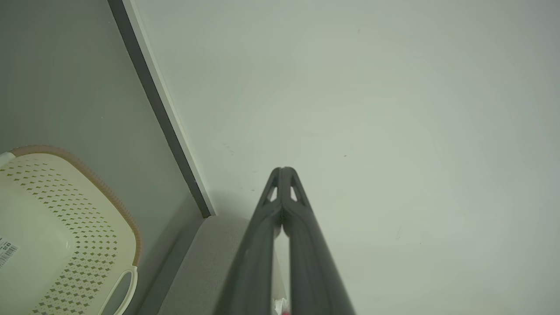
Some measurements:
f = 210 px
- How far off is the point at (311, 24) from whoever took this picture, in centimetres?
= 50.4
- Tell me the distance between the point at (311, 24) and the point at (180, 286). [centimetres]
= 76.8
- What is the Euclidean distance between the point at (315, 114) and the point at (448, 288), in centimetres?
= 100.6
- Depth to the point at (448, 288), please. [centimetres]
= 91.4
